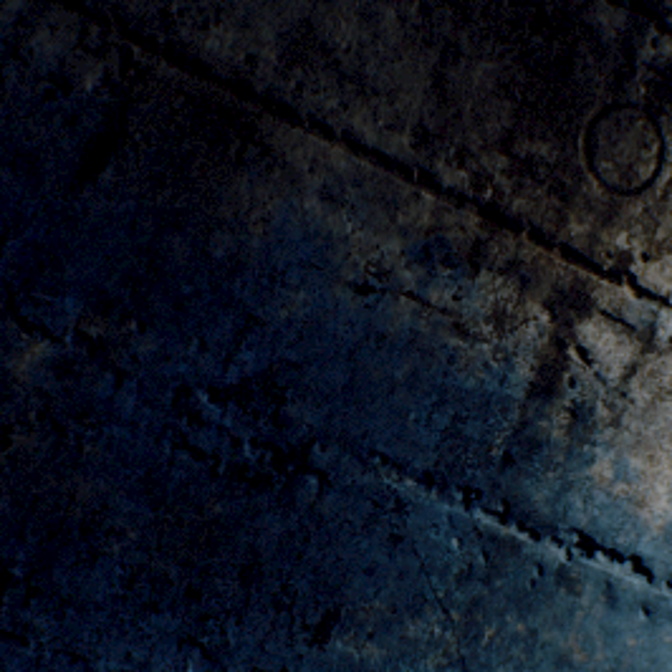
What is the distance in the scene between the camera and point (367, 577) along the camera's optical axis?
3.19ft

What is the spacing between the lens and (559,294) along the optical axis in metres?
1.05

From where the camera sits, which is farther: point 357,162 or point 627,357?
point 627,357

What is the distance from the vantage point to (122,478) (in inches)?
35.9

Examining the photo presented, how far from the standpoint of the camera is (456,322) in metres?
1.02

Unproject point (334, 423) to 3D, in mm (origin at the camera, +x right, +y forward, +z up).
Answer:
(-2, 972, -110)

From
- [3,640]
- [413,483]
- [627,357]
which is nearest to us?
[3,640]

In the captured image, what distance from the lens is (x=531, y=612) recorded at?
102 centimetres

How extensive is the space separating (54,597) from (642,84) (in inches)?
38.1

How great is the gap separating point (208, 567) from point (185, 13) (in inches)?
24.8

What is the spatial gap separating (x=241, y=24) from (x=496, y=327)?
0.47 meters

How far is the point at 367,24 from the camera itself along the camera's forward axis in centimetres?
101

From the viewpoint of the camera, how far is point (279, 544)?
948mm

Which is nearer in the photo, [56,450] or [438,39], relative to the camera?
[56,450]

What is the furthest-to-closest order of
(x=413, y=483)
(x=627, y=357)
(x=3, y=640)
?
(x=627, y=357) → (x=413, y=483) → (x=3, y=640)

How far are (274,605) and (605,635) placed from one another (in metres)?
0.45

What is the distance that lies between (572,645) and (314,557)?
38 cm

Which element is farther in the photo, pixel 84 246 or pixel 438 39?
pixel 438 39

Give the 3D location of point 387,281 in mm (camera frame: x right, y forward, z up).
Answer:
(63, 998, 60)

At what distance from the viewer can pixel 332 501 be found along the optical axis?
3.17ft

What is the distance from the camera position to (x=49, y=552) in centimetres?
89

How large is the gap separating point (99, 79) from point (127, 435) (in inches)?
15.5

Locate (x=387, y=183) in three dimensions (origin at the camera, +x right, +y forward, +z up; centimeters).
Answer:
(6, 100, 18)
